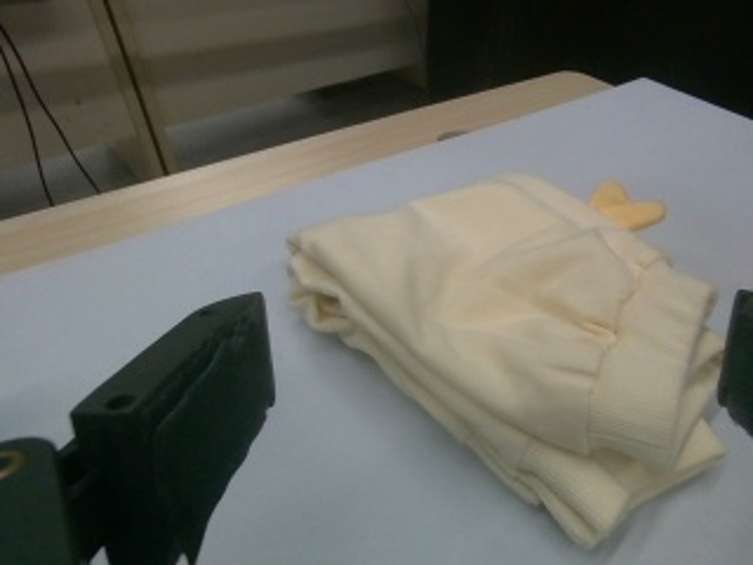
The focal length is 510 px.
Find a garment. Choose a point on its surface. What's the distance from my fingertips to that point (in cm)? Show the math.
Where the fingertips would meet: at (486, 316), depth: about 11.4 cm
Garment: at (509, 328), depth: about 21.7 cm
Ahead = object depth - fingertip depth = 21.7 - 11.4 = 10.3 cm
Right of the fingertips: about 1.9 cm
Down from the fingertips: about 1.2 cm
Total distance = sqrt(ahead^2 + right^2 + down^2) = sqrt(10.3^2 + 1.9^2 + 1.2^2) = 10.5 cm
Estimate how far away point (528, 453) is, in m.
0.190
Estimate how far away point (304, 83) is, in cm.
151.1
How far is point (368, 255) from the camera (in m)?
0.242
